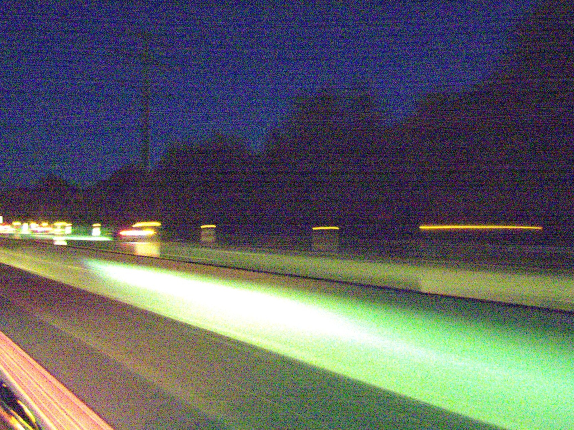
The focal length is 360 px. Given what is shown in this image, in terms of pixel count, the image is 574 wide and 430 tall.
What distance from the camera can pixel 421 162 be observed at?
2604cm

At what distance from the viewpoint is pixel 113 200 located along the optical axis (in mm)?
66853

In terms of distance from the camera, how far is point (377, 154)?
1155 inches

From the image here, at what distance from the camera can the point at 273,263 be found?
44.5 ft

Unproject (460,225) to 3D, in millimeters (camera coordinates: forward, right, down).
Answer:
(22634, 10929, 672)

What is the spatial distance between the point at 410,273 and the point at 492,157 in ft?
61.2

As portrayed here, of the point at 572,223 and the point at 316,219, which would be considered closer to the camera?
the point at 572,223

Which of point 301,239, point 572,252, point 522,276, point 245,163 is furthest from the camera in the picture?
point 245,163

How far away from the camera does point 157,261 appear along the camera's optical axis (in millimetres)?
14105

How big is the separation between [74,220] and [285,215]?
5842cm

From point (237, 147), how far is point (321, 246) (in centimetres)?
3078

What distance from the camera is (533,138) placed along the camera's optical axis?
22066mm

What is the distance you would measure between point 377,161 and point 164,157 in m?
36.5

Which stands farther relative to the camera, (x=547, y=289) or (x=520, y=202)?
(x=520, y=202)

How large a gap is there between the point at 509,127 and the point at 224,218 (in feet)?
89.5

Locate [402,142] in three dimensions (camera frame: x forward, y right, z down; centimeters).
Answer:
(2827, 913, -562)

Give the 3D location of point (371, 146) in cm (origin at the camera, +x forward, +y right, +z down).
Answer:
(3193, 756, -595)

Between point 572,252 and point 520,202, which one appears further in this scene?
point 520,202

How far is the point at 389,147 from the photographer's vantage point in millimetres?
29049

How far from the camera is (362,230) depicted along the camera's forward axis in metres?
27.2

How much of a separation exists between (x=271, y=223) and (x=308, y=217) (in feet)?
12.6

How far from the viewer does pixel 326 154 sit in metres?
35.2

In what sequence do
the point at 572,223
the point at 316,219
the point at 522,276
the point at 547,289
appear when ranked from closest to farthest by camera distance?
the point at 547,289
the point at 522,276
the point at 572,223
the point at 316,219
